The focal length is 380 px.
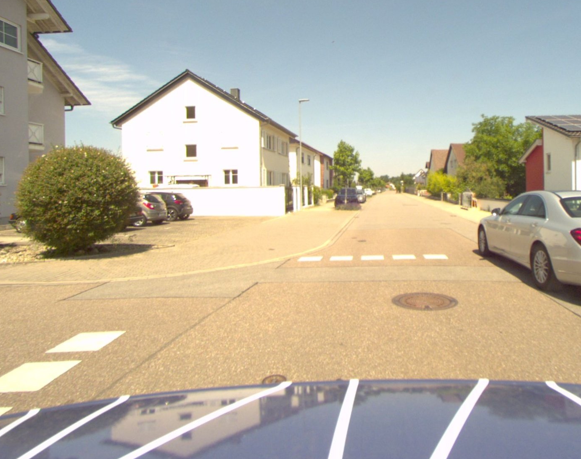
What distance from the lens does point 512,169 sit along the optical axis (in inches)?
1495

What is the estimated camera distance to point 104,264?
991cm

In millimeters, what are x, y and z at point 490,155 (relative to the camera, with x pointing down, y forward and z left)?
(-8498, 40764, -23400)

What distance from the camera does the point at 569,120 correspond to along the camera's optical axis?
70.5 ft

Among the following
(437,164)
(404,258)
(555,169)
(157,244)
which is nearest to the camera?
(404,258)

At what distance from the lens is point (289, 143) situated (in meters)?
35.9

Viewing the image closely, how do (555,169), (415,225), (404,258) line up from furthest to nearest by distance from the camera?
(555,169) > (415,225) > (404,258)

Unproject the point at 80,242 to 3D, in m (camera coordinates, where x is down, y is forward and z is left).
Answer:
(0.24, 9.55, 4.52)

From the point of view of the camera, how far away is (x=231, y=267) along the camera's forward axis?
9.08 metres

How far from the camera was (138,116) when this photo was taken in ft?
98.4

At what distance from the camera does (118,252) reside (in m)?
11.4

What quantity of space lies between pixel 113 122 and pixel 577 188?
3138 cm

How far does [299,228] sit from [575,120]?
771 inches

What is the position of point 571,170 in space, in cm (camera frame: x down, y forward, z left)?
(-327, 1909, -1593)

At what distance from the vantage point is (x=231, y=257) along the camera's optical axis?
406 inches

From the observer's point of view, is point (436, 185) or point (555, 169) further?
point (436, 185)

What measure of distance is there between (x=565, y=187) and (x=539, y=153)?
5.31 metres

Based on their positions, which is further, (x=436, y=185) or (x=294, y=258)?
(x=436, y=185)

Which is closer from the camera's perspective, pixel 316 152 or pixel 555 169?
pixel 555 169

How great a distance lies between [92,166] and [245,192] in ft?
48.2

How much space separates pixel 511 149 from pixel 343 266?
37.6 metres

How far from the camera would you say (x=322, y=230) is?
52.3 feet

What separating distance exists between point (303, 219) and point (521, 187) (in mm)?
31526
